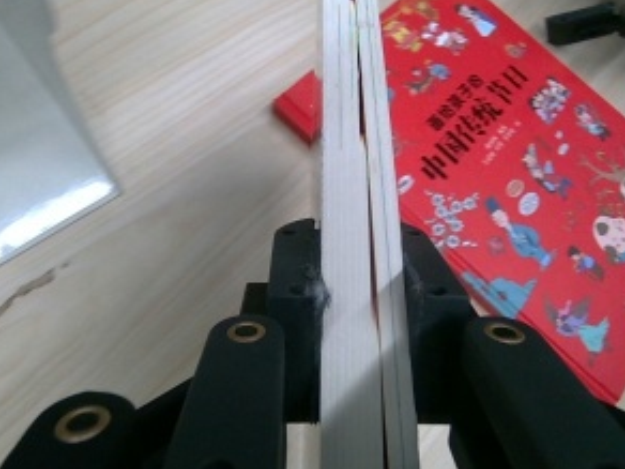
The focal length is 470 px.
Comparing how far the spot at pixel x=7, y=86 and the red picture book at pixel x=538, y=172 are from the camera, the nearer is the spot at pixel x=7, y=86.
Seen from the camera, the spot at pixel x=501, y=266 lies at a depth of twenty-six centimetres.
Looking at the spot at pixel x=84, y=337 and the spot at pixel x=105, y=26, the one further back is the spot at pixel x=105, y=26.
